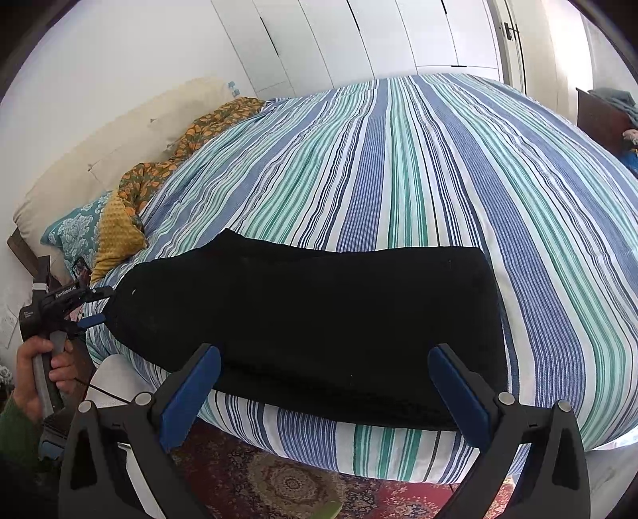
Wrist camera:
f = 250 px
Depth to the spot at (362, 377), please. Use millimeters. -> 174 millimeters.
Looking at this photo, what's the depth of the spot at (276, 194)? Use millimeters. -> I'd say 493 millimeters.
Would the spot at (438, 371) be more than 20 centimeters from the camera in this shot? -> No
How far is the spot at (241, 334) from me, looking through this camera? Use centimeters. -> 24.6 centimeters, roughly.
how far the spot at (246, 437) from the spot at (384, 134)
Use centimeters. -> approx 64.0 centimeters
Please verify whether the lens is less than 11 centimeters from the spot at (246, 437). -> No
